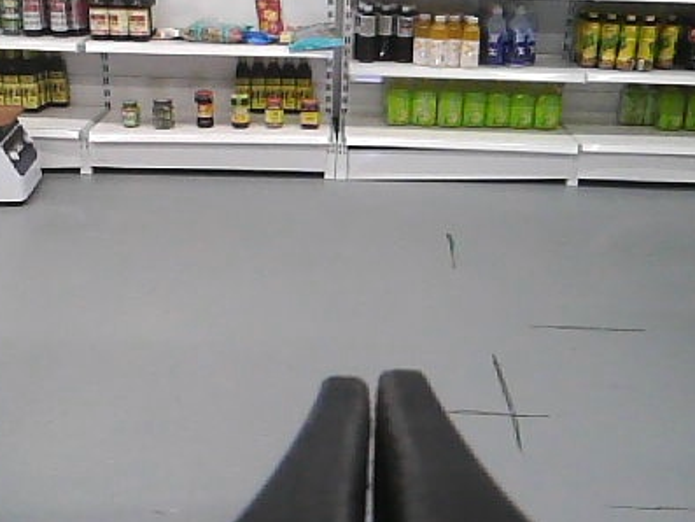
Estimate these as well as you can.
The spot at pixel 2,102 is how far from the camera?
11.1 feet
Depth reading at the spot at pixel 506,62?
10.8 feet
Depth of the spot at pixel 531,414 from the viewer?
6.1 feet
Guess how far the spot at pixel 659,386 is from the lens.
6.5 feet
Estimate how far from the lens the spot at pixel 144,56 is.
11.5 feet
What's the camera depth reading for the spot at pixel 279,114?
10.9 feet
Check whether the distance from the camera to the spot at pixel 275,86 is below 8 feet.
no
